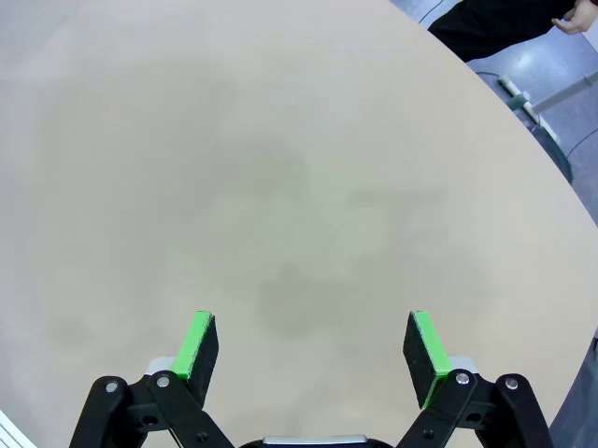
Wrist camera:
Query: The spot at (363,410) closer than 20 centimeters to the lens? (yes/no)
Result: No.
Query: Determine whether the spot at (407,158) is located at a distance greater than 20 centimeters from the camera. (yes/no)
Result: Yes.
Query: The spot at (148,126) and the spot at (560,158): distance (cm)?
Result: 126.5 centimeters.
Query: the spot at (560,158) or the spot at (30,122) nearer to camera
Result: The spot at (30,122).
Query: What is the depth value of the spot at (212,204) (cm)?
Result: 25.9 centimeters.
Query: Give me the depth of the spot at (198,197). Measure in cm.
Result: 25.8 centimeters.
